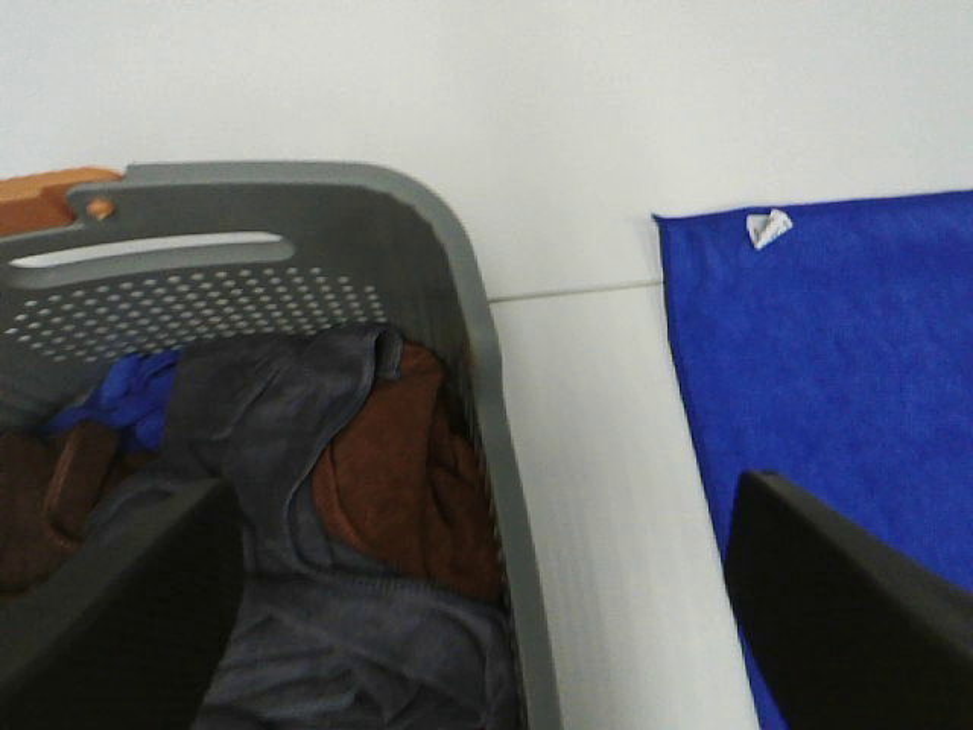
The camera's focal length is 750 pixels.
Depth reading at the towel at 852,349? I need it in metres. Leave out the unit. 0.437
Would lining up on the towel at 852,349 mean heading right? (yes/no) yes
